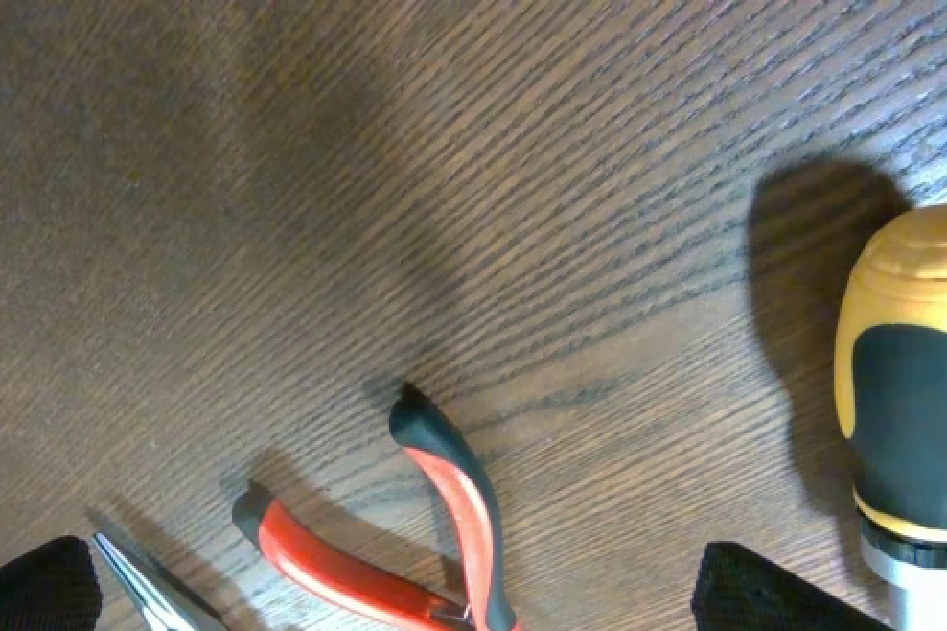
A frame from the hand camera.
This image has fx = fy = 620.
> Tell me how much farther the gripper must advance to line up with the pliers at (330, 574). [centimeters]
6.7
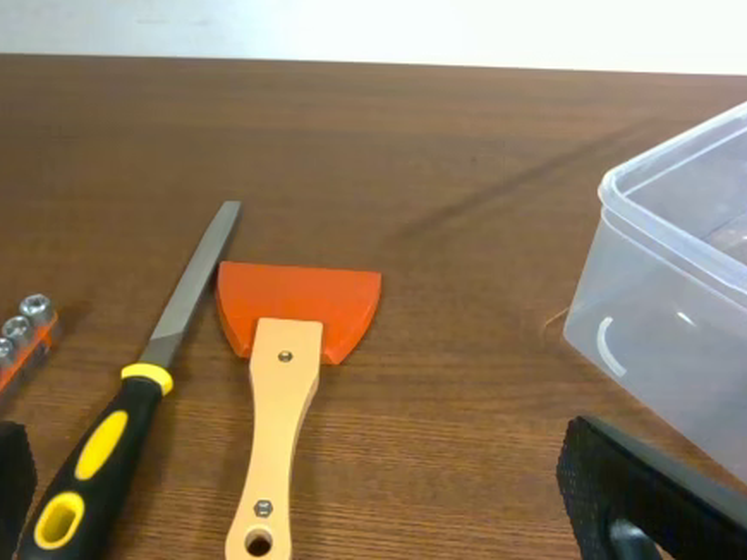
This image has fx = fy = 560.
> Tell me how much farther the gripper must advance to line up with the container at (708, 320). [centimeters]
11.9
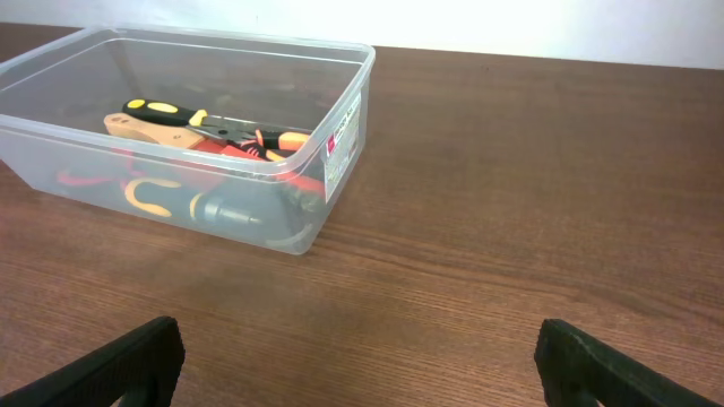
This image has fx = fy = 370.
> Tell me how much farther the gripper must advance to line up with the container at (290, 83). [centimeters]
32.1
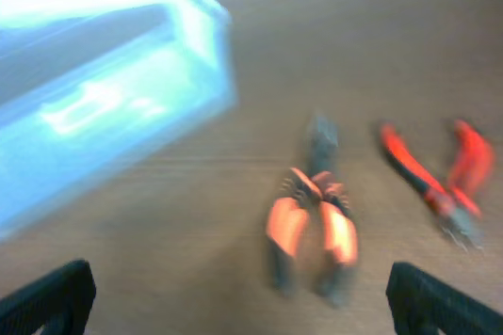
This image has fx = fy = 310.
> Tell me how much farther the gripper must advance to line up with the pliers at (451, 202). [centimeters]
11.0
